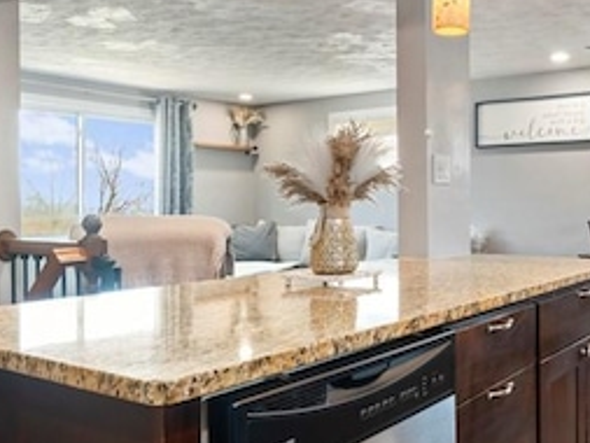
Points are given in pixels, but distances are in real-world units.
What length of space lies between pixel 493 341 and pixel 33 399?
967 mm

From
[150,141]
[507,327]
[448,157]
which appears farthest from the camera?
[150,141]

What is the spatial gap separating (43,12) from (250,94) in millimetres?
2875

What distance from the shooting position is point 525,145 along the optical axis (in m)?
5.58

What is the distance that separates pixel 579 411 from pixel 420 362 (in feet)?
3.28

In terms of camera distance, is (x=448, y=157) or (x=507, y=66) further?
(x=507, y=66)

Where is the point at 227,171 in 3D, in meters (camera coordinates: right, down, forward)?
(-0.67, -0.57, 7.60)

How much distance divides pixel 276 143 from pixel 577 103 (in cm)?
350

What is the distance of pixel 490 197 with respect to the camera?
5861mm

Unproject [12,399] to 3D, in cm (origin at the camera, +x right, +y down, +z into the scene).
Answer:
(-43, 28, 117)

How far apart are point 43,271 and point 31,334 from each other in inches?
55.3

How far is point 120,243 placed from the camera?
271 centimetres

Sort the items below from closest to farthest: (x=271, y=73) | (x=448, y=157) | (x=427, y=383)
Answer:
(x=427, y=383) < (x=448, y=157) < (x=271, y=73)

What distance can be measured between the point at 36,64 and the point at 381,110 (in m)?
2.96

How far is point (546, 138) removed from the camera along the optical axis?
5.42 m

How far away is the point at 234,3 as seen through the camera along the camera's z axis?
3.93 meters

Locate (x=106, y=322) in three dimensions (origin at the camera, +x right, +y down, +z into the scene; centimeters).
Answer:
(-35, 20, 139)

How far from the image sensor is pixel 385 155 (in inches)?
72.8

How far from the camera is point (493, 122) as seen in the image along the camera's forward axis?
579cm

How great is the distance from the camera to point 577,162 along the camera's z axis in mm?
5229

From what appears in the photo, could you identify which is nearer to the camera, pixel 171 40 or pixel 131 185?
pixel 171 40

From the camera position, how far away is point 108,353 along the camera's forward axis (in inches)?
43.1
